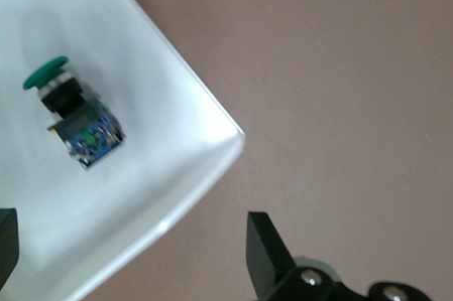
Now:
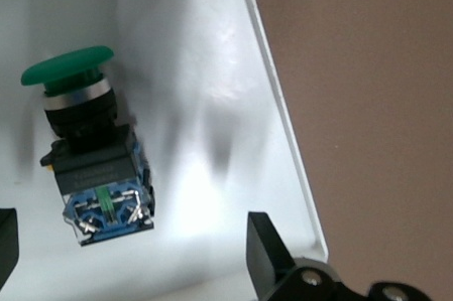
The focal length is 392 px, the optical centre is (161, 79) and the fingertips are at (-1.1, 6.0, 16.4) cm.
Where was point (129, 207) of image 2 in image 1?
[105, 138]
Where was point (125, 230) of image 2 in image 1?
[106, 151]
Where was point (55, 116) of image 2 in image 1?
[46, 100]
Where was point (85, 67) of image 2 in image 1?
[54, 69]
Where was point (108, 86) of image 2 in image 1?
[71, 75]
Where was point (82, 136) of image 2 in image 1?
[63, 105]
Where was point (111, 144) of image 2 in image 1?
[80, 104]
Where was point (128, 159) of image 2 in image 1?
[92, 109]
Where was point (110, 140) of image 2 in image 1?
[79, 102]
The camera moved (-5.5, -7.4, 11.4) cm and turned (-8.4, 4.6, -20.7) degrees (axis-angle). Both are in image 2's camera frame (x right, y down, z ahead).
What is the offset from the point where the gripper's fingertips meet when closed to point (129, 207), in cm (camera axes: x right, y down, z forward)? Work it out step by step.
Match in image 1: (105, 138)
Lens distortion: small
Corrected for the turn = (105, 138) rotated by (8.4, -4.6, 20.7) degrees = (66, 52)
Shift in y = 52 - 207 = -155 px
Pixels from centre = 52 - 79 = -27 px
Depth = (focal length · move down - pixels from centre · move ahead) / shift = (392 · (-7.4) - (-27) · 11.4) / (-155) = (-2900.8 - (-307.8)) / (-155) = -2593 / (-155) = 16.7 cm
Right of the camera = (x - centre x) · depth / focal length = (129 - 161) · 16.7 / 392 = -1.4 cm
Down from the camera = (y - centre y) · depth / focal length = (207 - 79) · 16.7 / 392 = 5.5 cm
From the fingertips = (right, down, depth) - fingertips = (-1.4, 5.5, 16.7) - (-1.1, 6.0, 16.4) = (-0.3, -0.5, 0.3) cm
Between the fingers? yes
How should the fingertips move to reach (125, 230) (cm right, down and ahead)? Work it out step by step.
Match in image 1: (106, 151)
Lens distortion: small
Corrected for the turn = (106, 151) rotated by (8.4, -4.6, 20.7) degrees = (63, 65)
Shift in y = 65 - 230 = -165 px
Pixels from centre = 65 - 79 = -14 px
Depth = (focal length · move down - pixels from centre · move ahead) / shift = (392 · (-7.4) - (-14) · 11.4) / (-165) = (-2900.8 - (-159.6)) / (-165) = -2741.2 / (-165) = 16.6 cm
Right of the camera = (x - centre x) · depth / focal length = (125 - 161) · 16.6 / 392 = -1.5 cm
Down from the camera = (y - centre y) · depth / focal length = (230 - 79) · 16.6 / 392 = 6.4 cm
From the fingertips = (right, down, depth) - fingertips = (-1.5, 6.4, 16.6) - (-1.1, 6.0, 16.4) = (-0.4, 0.4, 0.2) cm
Between the fingers? yes
